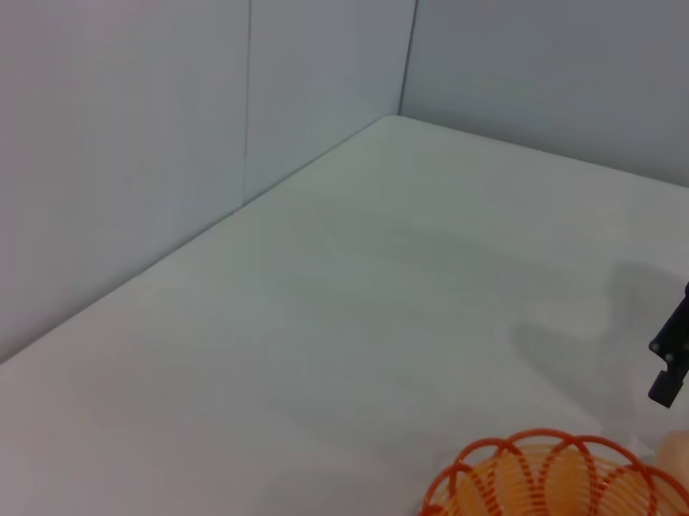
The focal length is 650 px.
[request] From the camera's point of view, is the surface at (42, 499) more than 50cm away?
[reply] No
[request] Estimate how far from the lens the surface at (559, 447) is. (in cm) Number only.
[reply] 33.9
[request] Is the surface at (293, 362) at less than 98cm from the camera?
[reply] Yes
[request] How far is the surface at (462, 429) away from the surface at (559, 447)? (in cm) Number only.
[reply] 7.2
